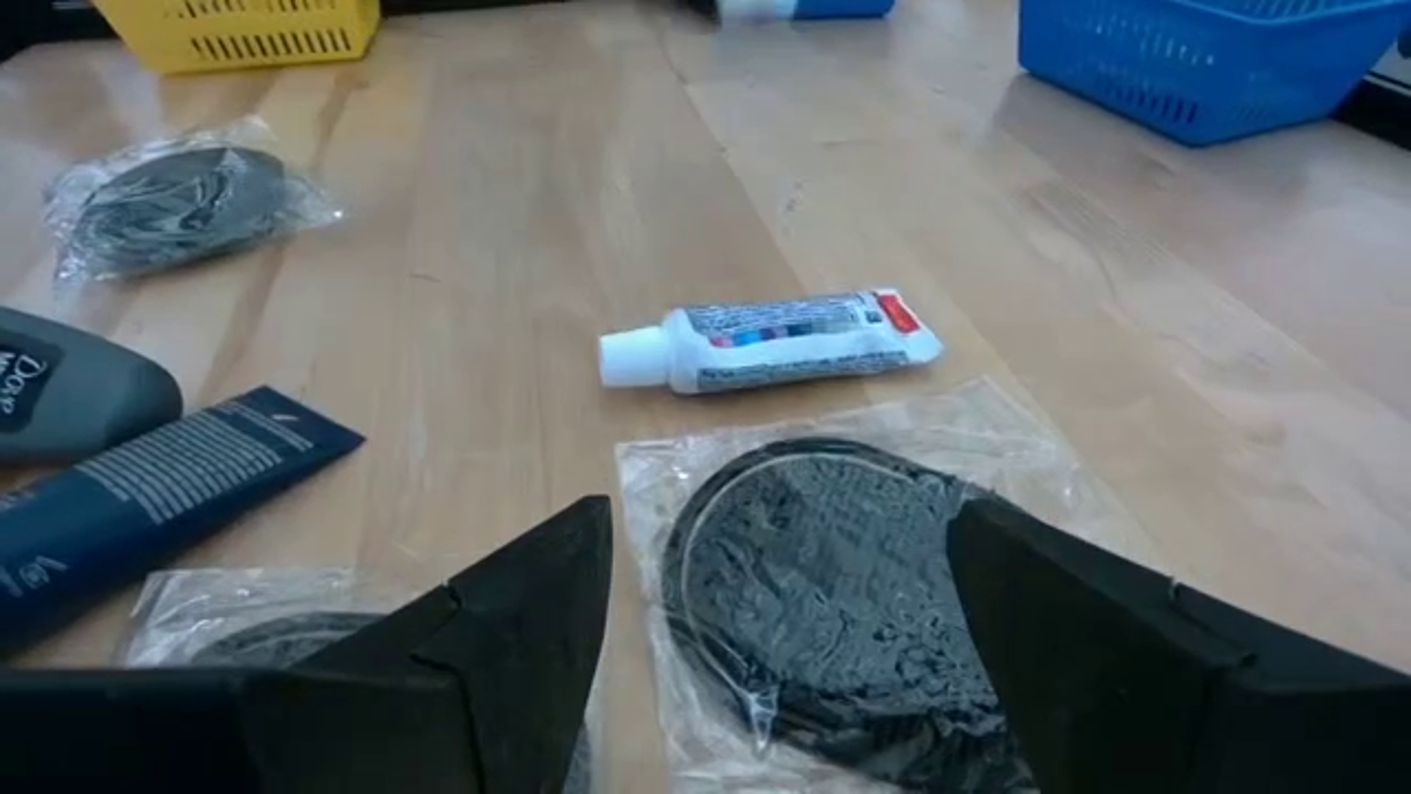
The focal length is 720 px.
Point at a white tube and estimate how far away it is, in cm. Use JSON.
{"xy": [746, 345], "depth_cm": 20.7}
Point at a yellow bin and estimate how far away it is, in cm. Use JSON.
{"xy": [184, 34], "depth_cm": 42.6}
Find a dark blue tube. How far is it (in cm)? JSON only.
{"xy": [104, 519], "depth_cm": 16.1}
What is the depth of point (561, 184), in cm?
32.0
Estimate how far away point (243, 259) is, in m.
0.278
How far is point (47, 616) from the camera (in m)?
0.152
